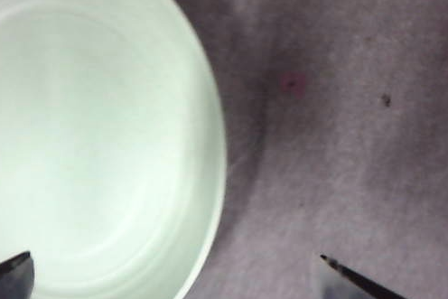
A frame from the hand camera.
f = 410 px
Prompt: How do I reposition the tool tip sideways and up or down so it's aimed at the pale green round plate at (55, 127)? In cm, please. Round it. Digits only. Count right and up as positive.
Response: -7, +2

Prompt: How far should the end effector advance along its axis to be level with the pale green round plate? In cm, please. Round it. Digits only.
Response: 10

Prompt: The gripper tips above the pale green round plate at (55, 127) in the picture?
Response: no

